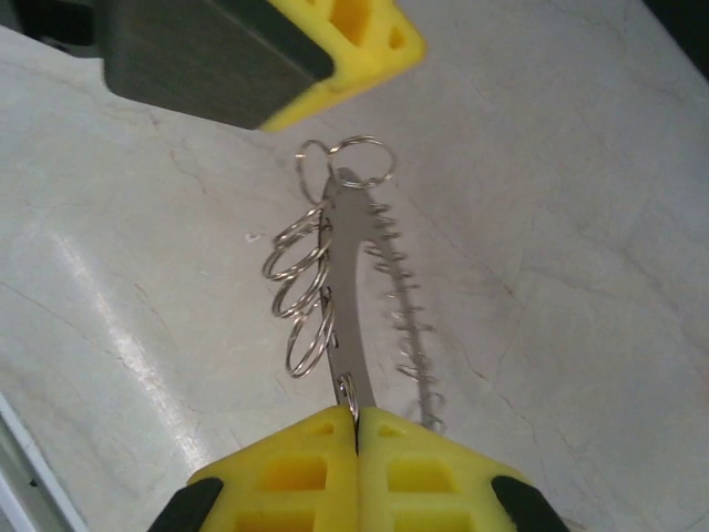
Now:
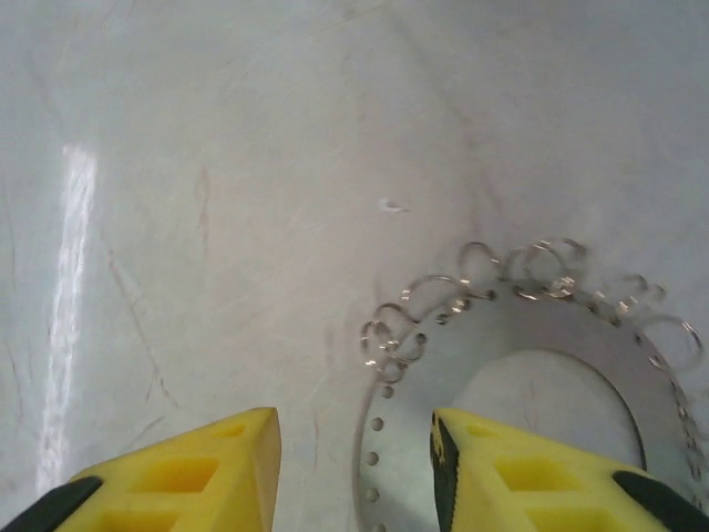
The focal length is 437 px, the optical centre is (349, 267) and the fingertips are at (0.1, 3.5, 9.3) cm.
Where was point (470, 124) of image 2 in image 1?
[275, 151]
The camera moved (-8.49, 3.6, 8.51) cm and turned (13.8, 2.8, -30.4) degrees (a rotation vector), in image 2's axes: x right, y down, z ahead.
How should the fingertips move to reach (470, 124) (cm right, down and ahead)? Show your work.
Match in image 1: (275, 151)
Lens distortion: small
With the camera's turn undone = (275, 151) rotated by (-13.8, -2.8, 30.4) degrees = (297, 228)
Parallax in x = 297 - 470 = -173 px
Pixels from centre = 297 - 349 = -52 px
Depth = (focal length * move right - pixels from centre * move ahead) / parallax = (437 * (-8.49) - (-52) * 8.51) / (-173) = (-3710.13 - (-442.52)) / (-173) = -3267.61 / (-173) = 18.9 cm
Right of the camera = (x - centre x) * depth / focal length = (470 - 349) * 18.9 / 437 = 5.2 cm
Down from the camera = (y - centre y) * depth / focal length = (124 - 267) * 18.9 / 437 = -6.2 cm
Offset = (right, down, depth) - fingertips = (5.2, -6.2, 18.9) - (0.1, 3.5, 9.3) = (5.1, -9.7, 9.6) cm
Between the fingers? no
